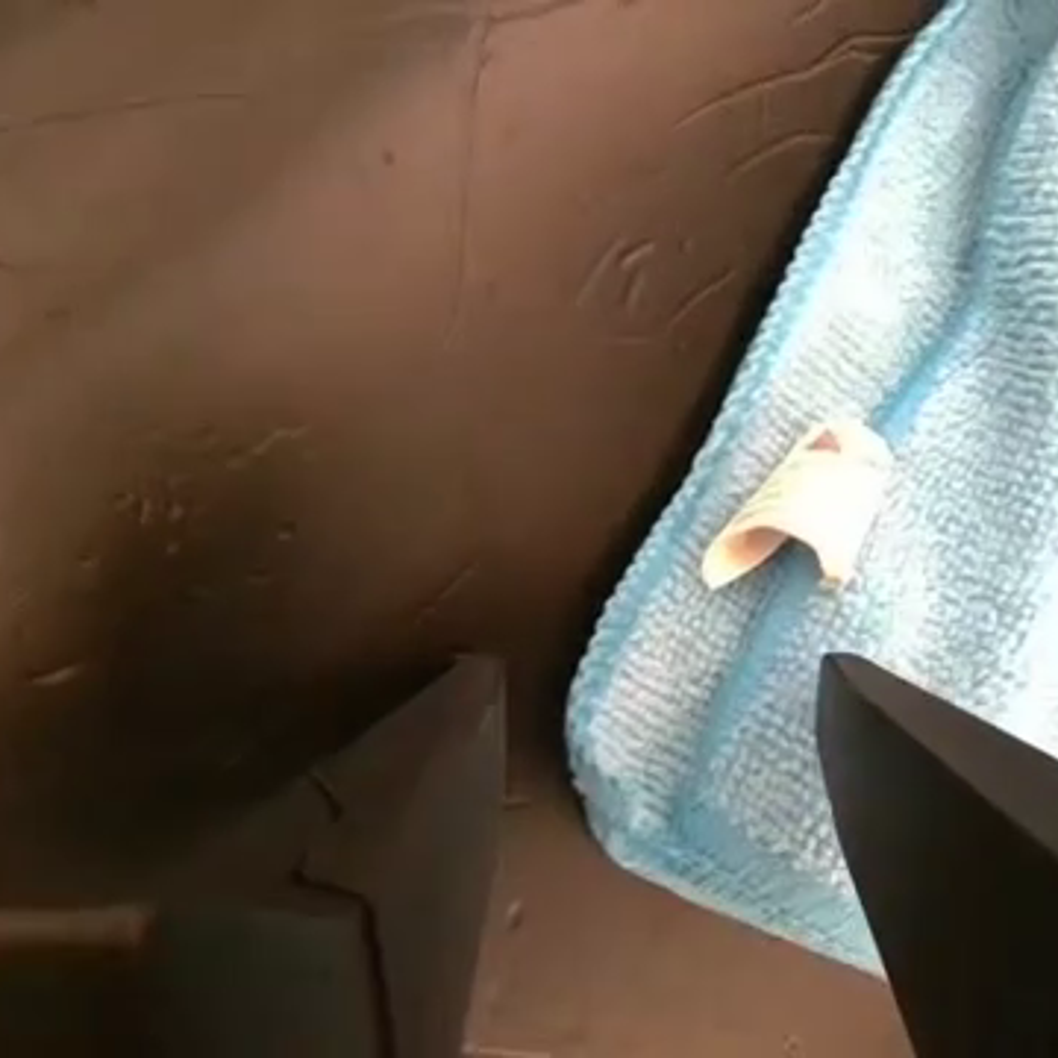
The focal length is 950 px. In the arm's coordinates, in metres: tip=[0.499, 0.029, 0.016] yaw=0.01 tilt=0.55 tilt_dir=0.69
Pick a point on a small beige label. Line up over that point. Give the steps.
Small beige label: at (800, 506)
Spot straight below the gripper: (665, 702)
Gap right in the picture ≈ 0.016 m
Gap up in the picture ≈ 0.023 m
Picture right, in the arm's axes = (cos(yaw), sin(yaw)) = (cos(0.01), sin(0.01)) = (1.000, 0.010)
Picture up, in the arm's axes = (-sin(yaw), cos(yaw)) = (-0.010, 1.000)
Move = gap right * picture right + gap up * picture up = 0.016 * (1.000, 0.010) + 0.023 * (-0.010, 1.000) = (0.016, 0.023) m
Target = tip + move = (0.499, 0.029) + (0.016, 0.023) = (0.515, 0.052) m
Distance to move = sqrt(0.016^2 + 0.023^2) = 0.028 m
Lined up already (within 0.02 m)? 0.028 >= 0.02, so no
